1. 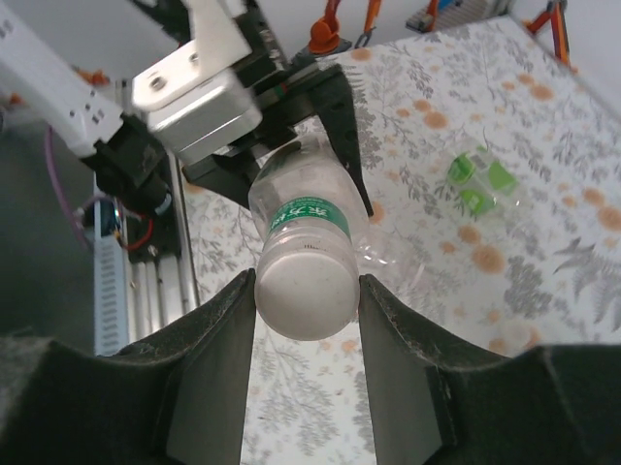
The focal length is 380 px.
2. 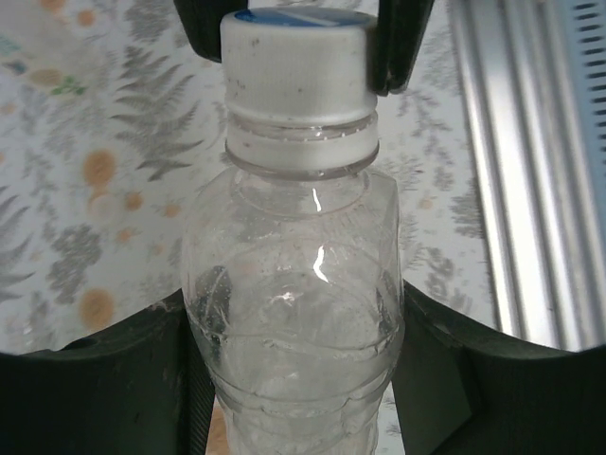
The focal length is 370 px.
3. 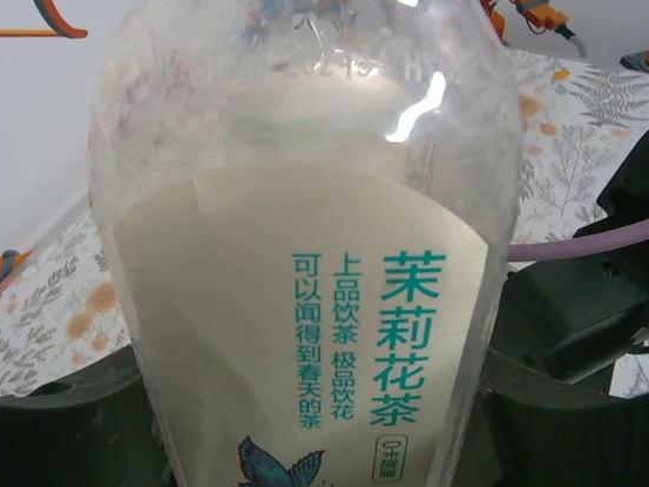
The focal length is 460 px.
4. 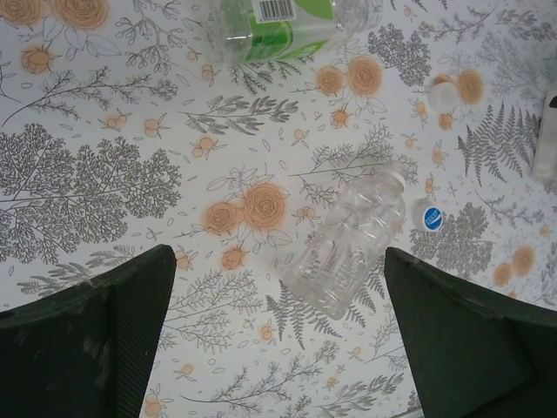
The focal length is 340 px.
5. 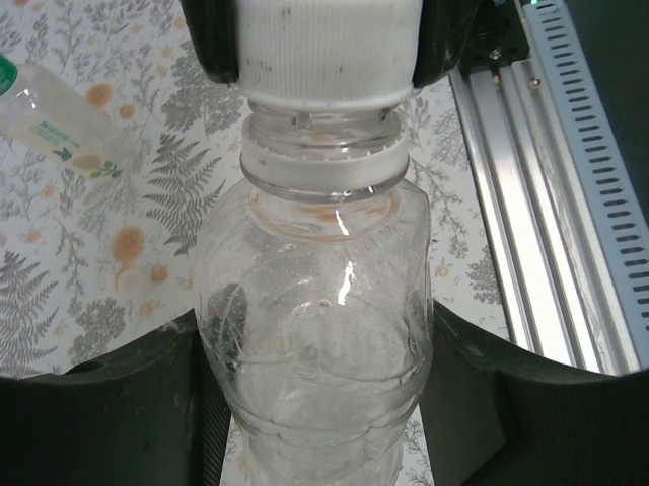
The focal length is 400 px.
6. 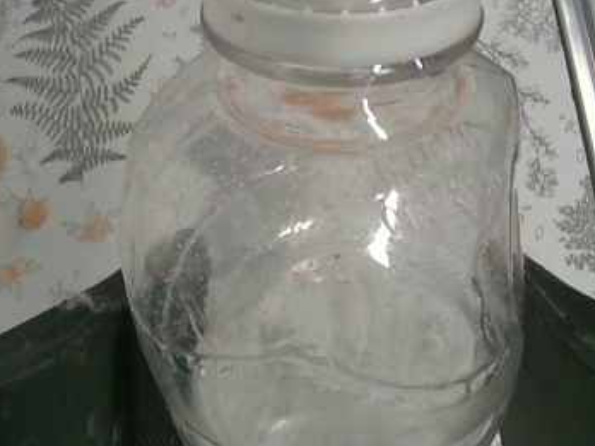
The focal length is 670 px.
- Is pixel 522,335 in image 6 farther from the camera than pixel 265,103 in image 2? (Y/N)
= Y
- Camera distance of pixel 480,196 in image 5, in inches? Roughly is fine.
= 15
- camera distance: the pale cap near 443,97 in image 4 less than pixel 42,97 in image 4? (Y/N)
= N
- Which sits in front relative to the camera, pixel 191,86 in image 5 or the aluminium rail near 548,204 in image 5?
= aluminium rail near 548,204 in image 5
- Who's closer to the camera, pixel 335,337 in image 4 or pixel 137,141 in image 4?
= pixel 137,141 in image 4
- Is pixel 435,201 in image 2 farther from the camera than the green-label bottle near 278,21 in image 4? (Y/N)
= Y
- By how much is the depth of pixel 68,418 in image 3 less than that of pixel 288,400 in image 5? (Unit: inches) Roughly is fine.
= 1
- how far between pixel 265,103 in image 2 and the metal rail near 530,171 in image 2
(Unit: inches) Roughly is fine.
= 13
